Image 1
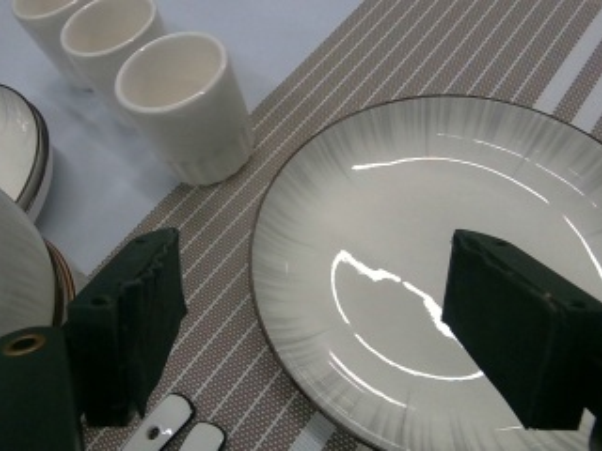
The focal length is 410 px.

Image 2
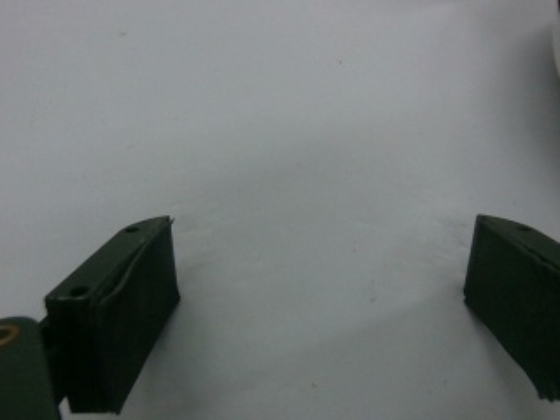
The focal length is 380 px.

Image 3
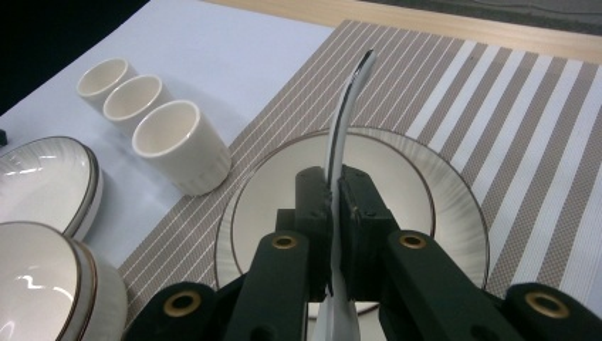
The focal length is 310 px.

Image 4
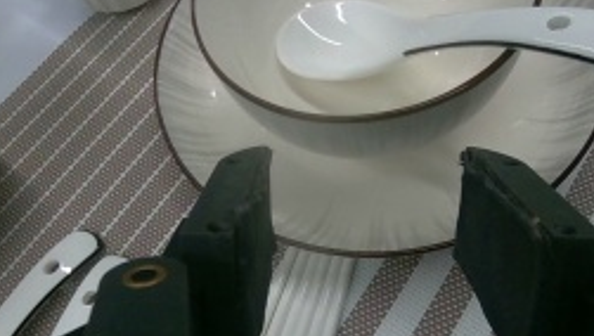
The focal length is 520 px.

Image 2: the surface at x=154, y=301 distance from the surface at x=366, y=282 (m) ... 0.055
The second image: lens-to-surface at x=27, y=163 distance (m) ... 0.128
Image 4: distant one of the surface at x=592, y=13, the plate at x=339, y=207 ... plate at x=339, y=207
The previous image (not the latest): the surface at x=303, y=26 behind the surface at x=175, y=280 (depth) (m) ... 0.159
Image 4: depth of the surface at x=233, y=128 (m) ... 0.225
